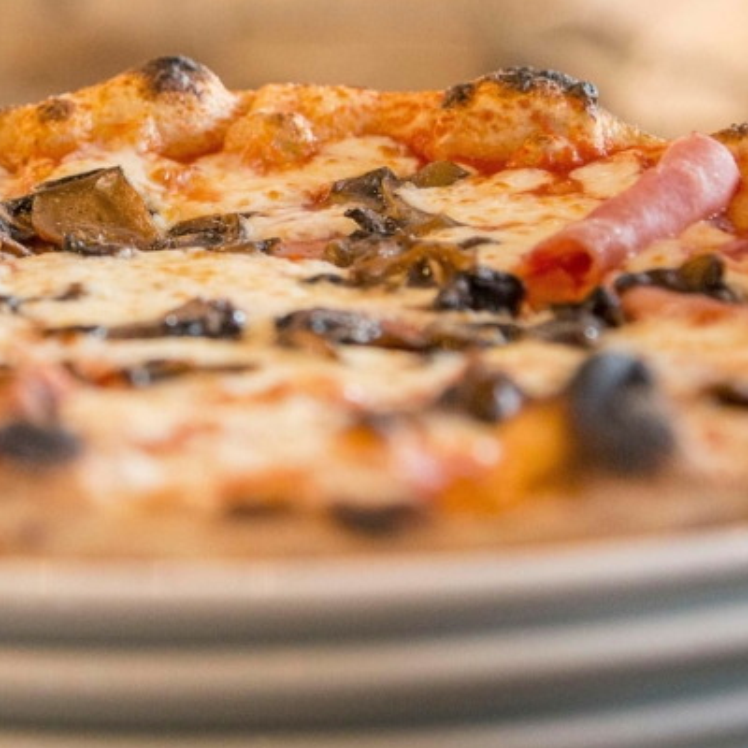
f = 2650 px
Give me the depth of the pink ham strip.
46.9 centimeters
Can you tell how far the cooked mushroom piece near (187, 322) is from the camera?
42.6 centimeters
Let me know the depth of the spot at (330, 535).
33.9 centimeters
I want to know how far the spot at (10, 623) is from the camera.
31.9 centimeters
please estimate depth for the spot at (513, 481)
34.5 centimeters
Guess how far the spot at (85, 518) is from the lens.
34.0 centimeters
